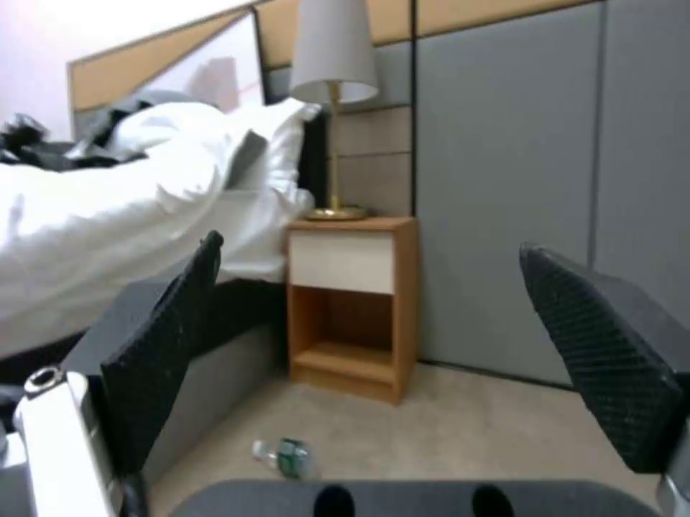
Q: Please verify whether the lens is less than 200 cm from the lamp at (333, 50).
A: yes
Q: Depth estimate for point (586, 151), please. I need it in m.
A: It's about 1.03 m away.
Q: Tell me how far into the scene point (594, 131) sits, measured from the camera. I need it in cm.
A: Depth: 101 cm.
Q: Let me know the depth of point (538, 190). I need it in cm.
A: Depth: 109 cm.
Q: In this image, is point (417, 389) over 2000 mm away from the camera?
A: no
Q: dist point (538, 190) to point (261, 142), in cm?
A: Estimated: 89 cm.
